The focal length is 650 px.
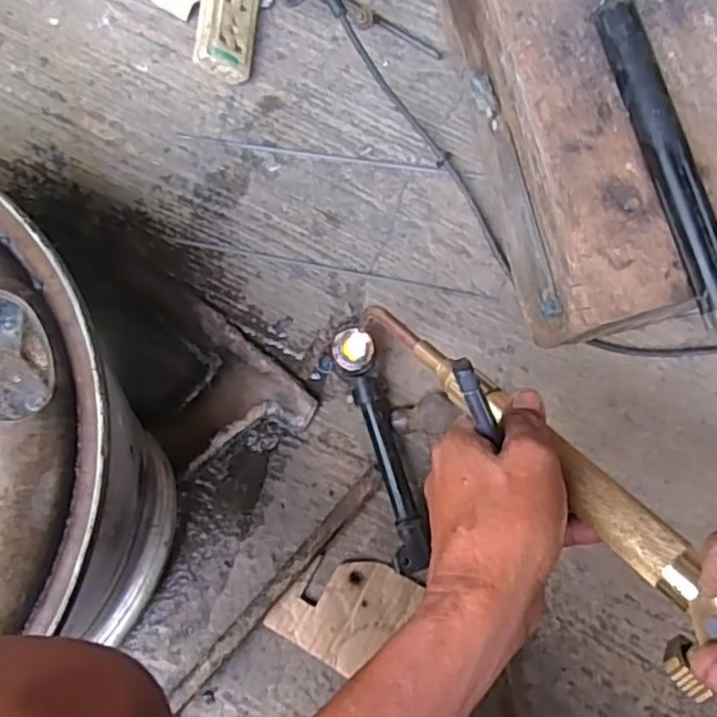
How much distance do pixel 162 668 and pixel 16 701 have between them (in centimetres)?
34.0

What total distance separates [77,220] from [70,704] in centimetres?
45.5

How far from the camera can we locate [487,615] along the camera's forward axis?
0.878 feet

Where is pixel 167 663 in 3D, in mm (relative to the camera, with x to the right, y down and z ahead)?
(-156, 250, 550)

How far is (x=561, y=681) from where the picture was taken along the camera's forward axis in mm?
541

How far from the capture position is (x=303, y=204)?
604mm

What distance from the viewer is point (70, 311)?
0.410 meters

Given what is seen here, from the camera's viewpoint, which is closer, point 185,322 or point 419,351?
point 419,351

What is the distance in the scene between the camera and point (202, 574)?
56.0 cm

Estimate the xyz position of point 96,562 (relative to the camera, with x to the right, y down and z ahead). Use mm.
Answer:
(-182, 142, 468)

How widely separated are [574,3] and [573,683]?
0.531 meters

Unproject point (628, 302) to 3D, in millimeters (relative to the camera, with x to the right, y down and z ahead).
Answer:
(182, -38, 431)

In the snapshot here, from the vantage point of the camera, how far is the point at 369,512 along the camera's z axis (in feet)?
1.845

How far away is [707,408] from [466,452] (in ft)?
1.163

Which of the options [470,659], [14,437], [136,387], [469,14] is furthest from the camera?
[136,387]

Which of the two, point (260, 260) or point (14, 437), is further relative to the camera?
point (260, 260)

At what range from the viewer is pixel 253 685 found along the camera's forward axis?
54.7 centimetres

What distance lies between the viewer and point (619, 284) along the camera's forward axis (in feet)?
1.400

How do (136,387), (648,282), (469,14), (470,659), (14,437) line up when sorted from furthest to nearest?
(136,387) > (469,14) > (648,282) > (14,437) > (470,659)

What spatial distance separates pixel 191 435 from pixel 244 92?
1.068ft

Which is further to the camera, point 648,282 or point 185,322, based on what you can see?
point 185,322

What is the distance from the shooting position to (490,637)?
0.880 ft

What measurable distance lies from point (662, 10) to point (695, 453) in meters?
0.361
